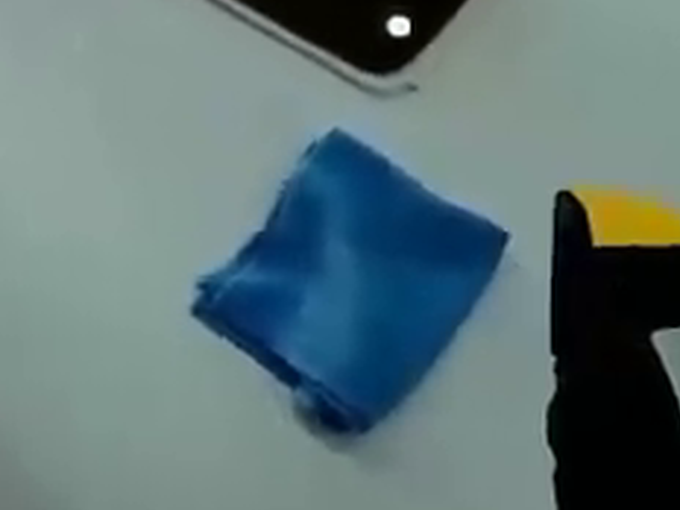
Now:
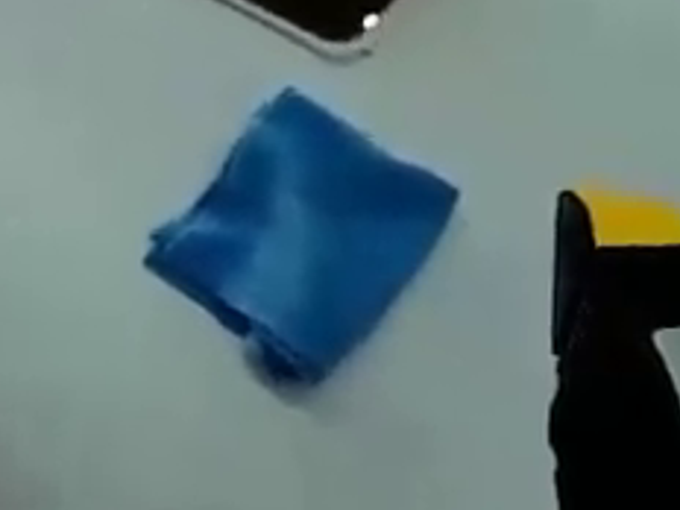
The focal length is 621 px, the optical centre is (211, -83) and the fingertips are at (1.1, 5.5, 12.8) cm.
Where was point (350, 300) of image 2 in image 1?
[399, 350]
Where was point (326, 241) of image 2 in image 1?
[376, 290]
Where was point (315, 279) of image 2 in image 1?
[364, 330]
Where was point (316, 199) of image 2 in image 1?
[365, 245]
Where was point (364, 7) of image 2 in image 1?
[408, 37]
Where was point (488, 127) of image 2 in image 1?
[527, 150]
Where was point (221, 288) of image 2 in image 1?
[271, 341]
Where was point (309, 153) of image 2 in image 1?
[358, 197]
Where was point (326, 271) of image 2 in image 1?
[376, 320]
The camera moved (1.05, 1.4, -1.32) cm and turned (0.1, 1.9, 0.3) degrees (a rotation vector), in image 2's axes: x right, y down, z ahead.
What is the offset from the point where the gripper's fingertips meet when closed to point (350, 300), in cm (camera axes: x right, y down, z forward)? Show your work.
Match in image 1: (399, 350)
Lens distortion: too large to triangulate
Depth ≈ 17.4 cm
Right of the camera ≈ 4.6 cm
Down from the camera ≈ 12.7 cm
Offset = (right, down, depth) − fingertips = (4.6, 12.7, 17.4) − (1.1, 5.5, 12.8) = (3.5, 7.2, 4.6) cm
Between the fingers? no
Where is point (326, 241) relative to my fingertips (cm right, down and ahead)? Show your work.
Match in image 1: (376, 290)
Lens distortion: too large to triangulate
Depth ≈ 19.4 cm
Right of the camera ≈ 4.0 cm
Down from the camera ≈ 11.4 cm
Offset = (right, down, depth) − fingertips = (4.0, 11.4, 19.4) − (1.1, 5.5, 12.8) = (2.9, 5.9, 6.6) cm
Between the fingers? no
